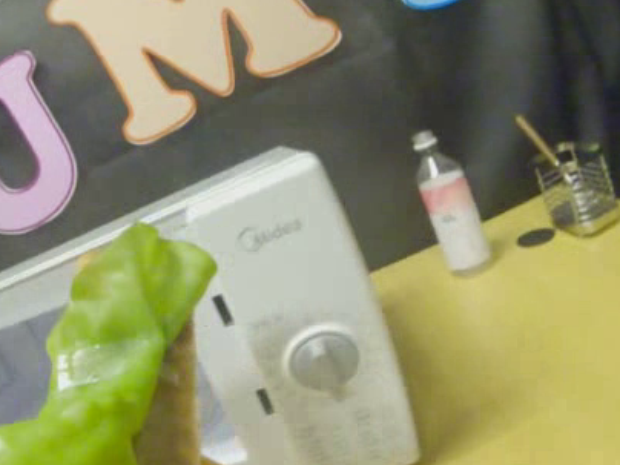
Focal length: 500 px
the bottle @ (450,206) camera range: 59.0 cm
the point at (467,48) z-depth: 68.3 cm
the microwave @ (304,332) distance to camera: 28.8 cm
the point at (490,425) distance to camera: 32.7 cm
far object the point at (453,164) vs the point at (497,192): the point at (497,192)
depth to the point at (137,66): 66.2 cm
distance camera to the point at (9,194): 70.0 cm
